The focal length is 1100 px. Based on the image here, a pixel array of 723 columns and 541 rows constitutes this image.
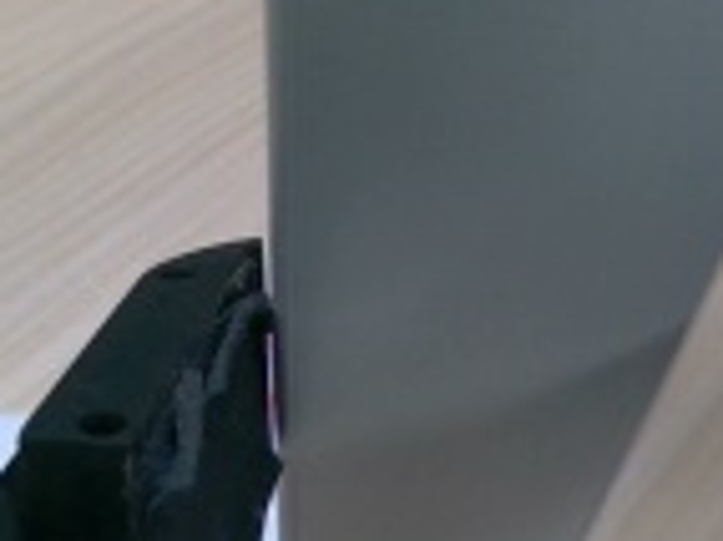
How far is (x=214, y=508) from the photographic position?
0.280 ft

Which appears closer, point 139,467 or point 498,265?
point 139,467

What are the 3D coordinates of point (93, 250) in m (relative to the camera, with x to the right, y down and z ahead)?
(-0.082, -0.006, 0.352)

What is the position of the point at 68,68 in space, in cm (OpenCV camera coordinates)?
(-10.5, -7.3, 41.1)

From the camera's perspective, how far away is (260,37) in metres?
0.43

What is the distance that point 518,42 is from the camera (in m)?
0.08

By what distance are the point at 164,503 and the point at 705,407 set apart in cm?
27.1

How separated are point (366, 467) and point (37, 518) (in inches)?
2.34

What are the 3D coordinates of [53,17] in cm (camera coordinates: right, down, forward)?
(-11.6, -9.6, 43.0)

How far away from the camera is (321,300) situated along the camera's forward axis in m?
0.10

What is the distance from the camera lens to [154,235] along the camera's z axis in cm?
35.5

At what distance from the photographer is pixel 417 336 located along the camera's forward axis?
104mm

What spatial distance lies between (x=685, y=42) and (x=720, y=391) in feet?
0.86

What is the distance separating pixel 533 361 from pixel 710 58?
40 mm

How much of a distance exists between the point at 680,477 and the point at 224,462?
0.787 feet

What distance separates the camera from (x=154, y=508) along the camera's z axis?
0.243 ft

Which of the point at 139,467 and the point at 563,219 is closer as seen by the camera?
the point at 139,467

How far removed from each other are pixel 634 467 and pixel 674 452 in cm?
1.4

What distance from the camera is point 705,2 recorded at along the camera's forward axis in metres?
0.08

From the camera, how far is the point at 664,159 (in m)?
0.09
